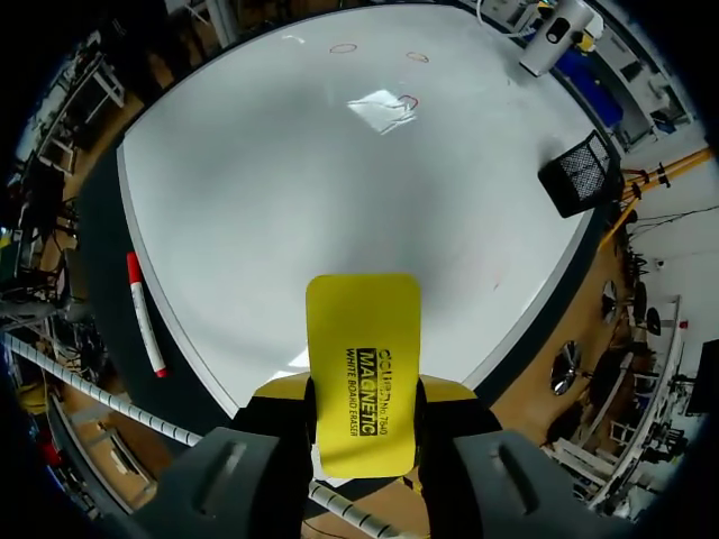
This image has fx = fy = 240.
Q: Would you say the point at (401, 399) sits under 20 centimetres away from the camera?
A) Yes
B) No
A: A)
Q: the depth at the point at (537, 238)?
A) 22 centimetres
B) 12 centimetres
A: A)
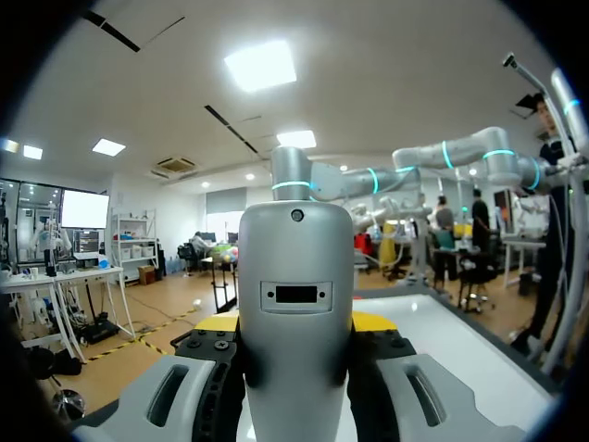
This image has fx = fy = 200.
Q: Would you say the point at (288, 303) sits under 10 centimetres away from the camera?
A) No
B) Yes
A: B)
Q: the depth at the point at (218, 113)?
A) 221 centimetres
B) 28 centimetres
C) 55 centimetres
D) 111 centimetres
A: A)
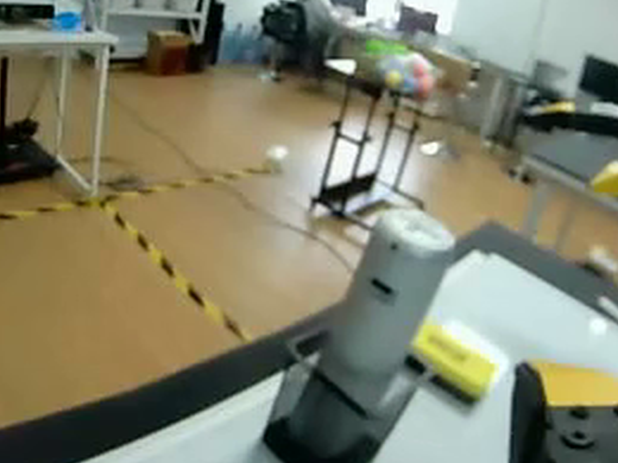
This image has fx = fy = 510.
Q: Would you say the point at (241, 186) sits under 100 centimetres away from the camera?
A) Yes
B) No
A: B)
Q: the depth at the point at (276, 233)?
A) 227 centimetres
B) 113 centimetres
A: A)
